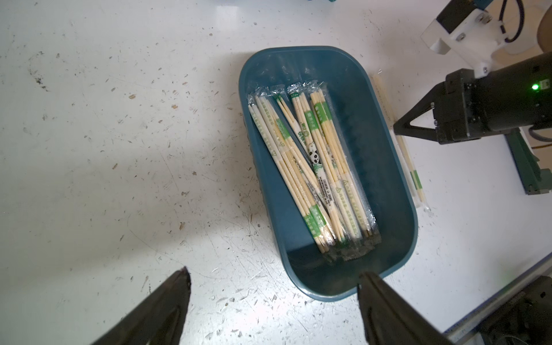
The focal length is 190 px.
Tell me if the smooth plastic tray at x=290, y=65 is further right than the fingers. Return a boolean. true
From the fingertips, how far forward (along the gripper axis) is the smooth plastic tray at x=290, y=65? Something like 0.203 m.
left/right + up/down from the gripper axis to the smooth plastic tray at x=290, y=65 You'd move 0.018 m right and 0.090 m up.
